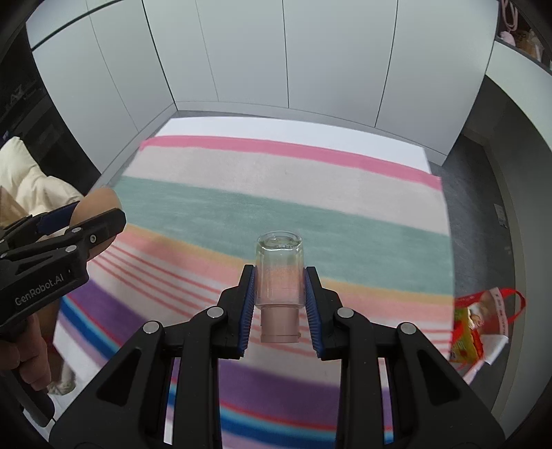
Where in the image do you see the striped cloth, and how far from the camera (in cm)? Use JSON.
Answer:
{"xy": [241, 180], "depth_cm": 29.1}

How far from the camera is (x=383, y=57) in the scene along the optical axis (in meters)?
0.609

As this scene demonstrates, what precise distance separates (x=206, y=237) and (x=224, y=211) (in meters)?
0.042

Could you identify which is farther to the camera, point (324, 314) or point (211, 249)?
point (211, 249)

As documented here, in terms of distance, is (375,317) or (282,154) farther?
(282,154)

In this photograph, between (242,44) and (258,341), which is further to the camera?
(242,44)

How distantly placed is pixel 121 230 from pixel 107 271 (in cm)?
16.5

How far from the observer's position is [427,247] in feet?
0.710

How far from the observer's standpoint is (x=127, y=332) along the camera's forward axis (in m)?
0.183

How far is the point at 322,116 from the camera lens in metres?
1.010

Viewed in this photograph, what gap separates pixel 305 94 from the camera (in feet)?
3.078

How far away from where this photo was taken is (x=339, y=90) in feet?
2.769

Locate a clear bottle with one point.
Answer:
(279,276)

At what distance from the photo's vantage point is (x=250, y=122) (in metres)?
0.367

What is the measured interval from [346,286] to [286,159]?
0.642 ft

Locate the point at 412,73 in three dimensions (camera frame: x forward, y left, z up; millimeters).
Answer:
(600, -569, 605)

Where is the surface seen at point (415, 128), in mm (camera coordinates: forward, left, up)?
(808, -678, 434)

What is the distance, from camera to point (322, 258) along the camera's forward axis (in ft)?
0.734

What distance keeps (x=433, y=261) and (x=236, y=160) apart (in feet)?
1.014
